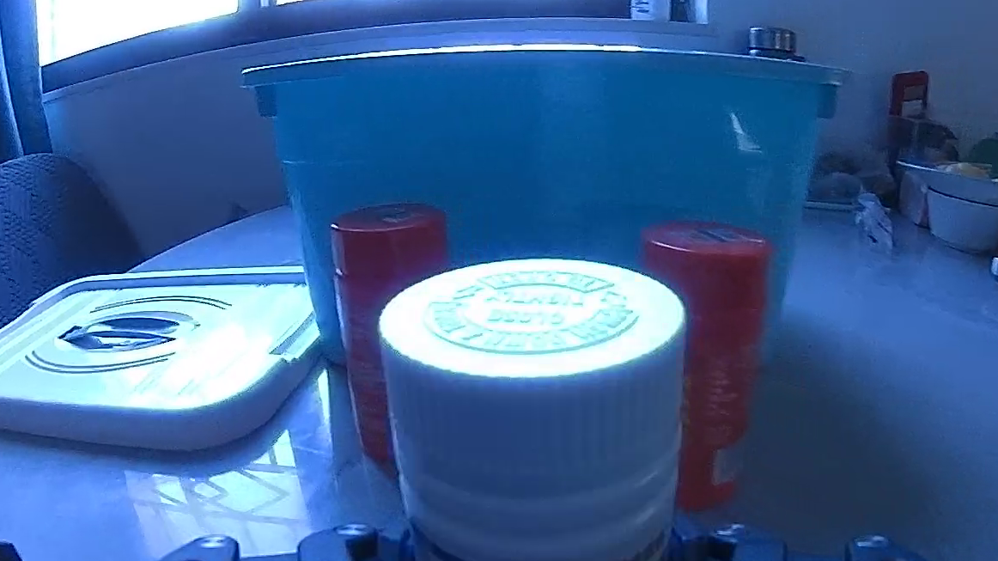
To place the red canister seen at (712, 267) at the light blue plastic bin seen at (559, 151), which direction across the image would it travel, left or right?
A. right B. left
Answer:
B
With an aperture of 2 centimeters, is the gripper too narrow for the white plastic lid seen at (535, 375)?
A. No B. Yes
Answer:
B
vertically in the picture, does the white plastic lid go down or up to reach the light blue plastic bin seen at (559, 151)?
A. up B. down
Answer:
A
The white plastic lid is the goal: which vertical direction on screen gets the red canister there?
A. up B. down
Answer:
B
